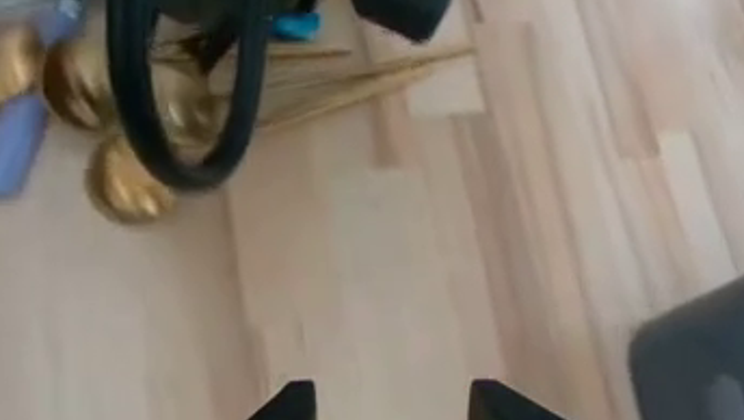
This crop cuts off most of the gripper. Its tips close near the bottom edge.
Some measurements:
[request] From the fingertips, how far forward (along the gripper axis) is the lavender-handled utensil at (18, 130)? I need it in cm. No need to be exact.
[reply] ~19 cm
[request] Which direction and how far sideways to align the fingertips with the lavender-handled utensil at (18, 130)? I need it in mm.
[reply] left by 142 mm
